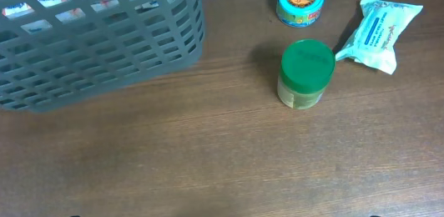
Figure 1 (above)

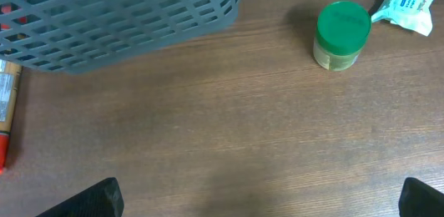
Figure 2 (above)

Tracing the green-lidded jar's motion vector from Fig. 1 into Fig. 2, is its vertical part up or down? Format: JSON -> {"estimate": "up"}
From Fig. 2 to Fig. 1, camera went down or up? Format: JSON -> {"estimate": "up"}
